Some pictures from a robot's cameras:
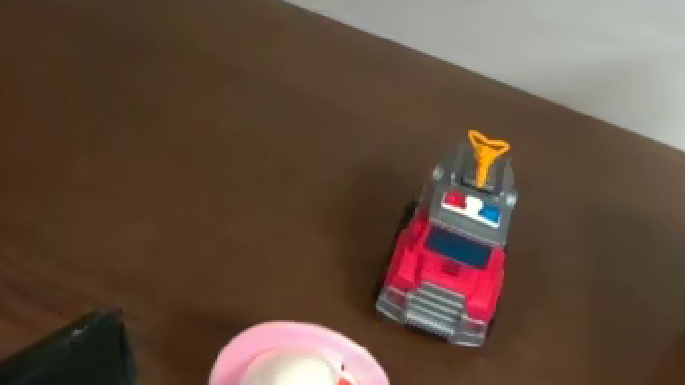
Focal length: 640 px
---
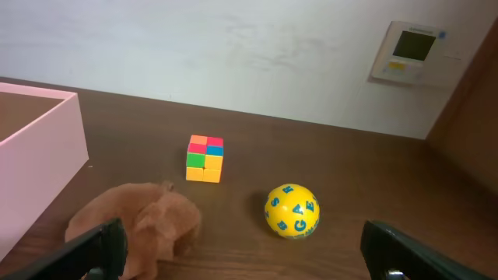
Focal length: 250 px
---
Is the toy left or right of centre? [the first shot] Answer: right
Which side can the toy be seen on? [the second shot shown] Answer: left
